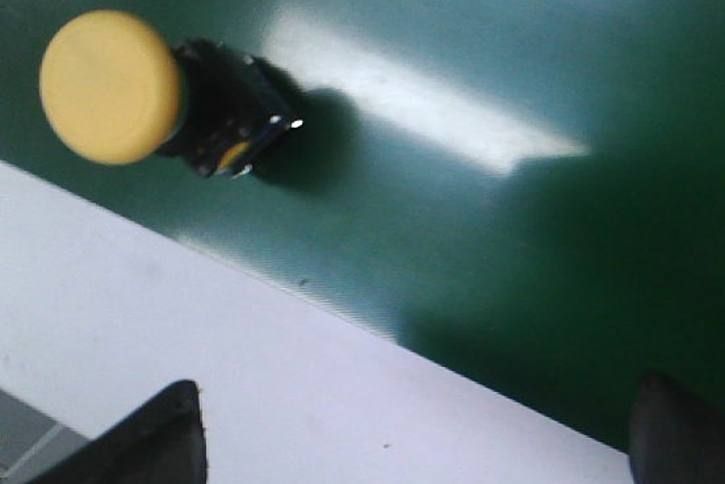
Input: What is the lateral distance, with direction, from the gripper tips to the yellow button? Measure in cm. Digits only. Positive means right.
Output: -7.3
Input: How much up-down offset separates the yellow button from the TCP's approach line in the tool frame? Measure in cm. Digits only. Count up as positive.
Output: +5.7
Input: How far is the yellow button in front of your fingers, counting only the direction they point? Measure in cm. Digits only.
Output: 5.5
